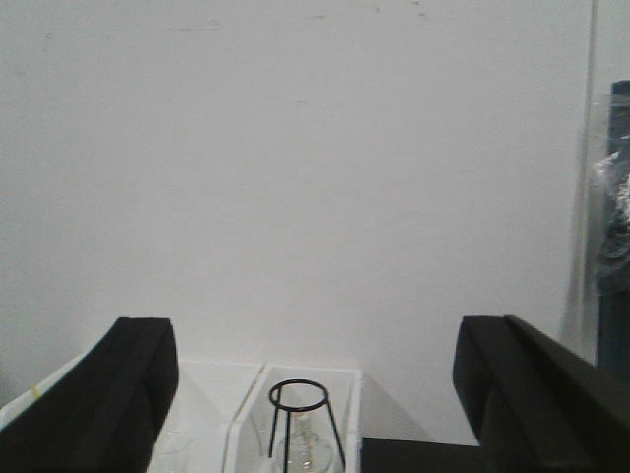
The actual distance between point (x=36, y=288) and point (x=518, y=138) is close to 81 centimeters.
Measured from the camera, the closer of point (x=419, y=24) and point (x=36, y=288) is point (x=419, y=24).
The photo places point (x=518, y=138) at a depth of 71 centimeters.
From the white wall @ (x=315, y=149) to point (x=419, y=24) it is 23 centimeters.
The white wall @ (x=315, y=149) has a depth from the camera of 75 centimeters.
